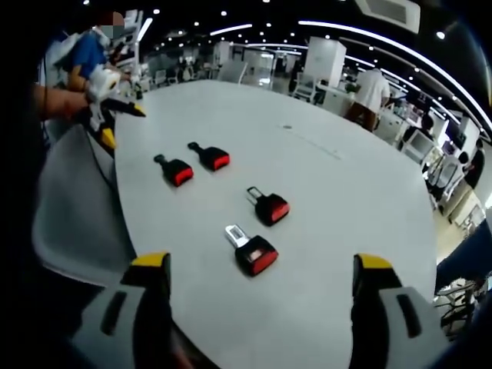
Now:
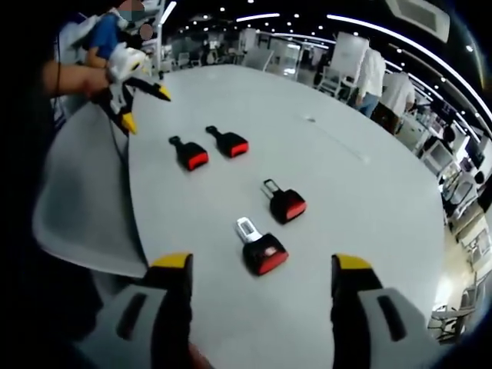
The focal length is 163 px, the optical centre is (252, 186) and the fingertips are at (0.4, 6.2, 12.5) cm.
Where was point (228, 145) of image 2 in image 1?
[211, 159]
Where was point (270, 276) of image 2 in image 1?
[263, 276]
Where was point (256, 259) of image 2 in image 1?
[248, 261]
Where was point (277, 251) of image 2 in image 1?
[266, 251]
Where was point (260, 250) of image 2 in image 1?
[251, 251]
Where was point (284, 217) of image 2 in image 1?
[269, 219]
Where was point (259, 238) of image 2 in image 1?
[248, 241]
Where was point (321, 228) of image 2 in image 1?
[307, 226]
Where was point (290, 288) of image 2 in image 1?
[284, 286]
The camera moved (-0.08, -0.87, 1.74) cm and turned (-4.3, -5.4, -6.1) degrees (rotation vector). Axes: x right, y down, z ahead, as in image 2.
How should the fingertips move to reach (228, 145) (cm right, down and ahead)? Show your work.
In image 1: (211, 159)
Lens distortion: small
Without the rotation = (211, 159) rotated by (4.3, 5.4, 6.1) degrees = (230, 143)
Shift in x = 230 - 228 = 2 px, too small to triangulate
Depth ≈ 33.2 cm
Right of the camera ≈ -4.9 cm
Down from the camera ≈ -8.6 cm
Offset = (right, down, depth) - fingertips = (-4.9, -8.6, 33.2) - (0.4, 6.2, 12.5) = (-5.3, -14.8, 20.7) cm
Is that point where the fingertips would close? no
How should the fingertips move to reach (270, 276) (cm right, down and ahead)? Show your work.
In image 1: (263, 276)
Lens distortion: noticeable, but triangulation still works here
Without the rotation = (263, 276) rotated by (4.3, 5.4, 6.1) degrees = (269, 263)
Shift in y = 263 - 276 = -13 px
Pixels from centre = 263 - 186 = 77 px
Depth = (focal length × move down - pixels from centre × move ahead) / shift = (163 × (-0.87) - 77 × 1.74) / (-13) = (-141.81 - 133.98) / (-13) = -275.79 / (-13) = 21.2 cm
Right of the camera ≈ 2.6 cm
Down from the camera ≈ 13.2 cm
Offset = (right, down, depth) - fingertips = (2.6, 13.2, 21.2) - (0.4, 6.2, 12.5) = (2.2, 7.0, 8.7) cm
Is that point where the fingertips would close? no
